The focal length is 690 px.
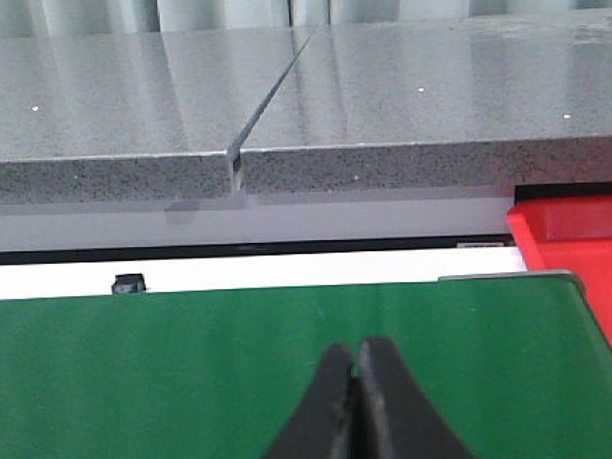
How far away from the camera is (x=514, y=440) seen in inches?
10.71

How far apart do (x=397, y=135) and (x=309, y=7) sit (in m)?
0.61

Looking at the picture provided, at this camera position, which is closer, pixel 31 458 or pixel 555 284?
pixel 31 458

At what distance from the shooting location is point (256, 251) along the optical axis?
23.32 inches

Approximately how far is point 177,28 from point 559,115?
0.76m

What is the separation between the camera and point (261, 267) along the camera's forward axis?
56.9 cm

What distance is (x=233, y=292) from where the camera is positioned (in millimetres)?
394

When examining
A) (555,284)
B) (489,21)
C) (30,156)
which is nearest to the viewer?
(555,284)

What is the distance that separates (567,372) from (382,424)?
24.4cm

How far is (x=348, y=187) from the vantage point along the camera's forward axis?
1.779 feet

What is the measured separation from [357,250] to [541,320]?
10.00 inches

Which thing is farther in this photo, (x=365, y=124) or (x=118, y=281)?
(x=365, y=124)

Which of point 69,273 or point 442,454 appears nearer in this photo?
point 442,454

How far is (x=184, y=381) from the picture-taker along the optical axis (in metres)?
0.33

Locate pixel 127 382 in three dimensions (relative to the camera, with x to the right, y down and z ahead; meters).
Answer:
(-0.082, 0.071, 0.331)

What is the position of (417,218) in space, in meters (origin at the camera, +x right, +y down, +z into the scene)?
(0.092, -0.009, 0.564)

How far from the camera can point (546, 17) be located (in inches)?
39.28

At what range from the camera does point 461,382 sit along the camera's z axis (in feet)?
1.00

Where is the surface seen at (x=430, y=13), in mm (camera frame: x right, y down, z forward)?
(195, -340, 1070)

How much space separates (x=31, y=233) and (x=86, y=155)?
0.325 ft

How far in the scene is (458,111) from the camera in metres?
0.59

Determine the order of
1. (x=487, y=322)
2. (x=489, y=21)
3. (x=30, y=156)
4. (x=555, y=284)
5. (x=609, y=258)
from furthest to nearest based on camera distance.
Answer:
(x=489, y=21) > (x=30, y=156) > (x=609, y=258) > (x=555, y=284) > (x=487, y=322)

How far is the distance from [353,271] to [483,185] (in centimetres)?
12.3
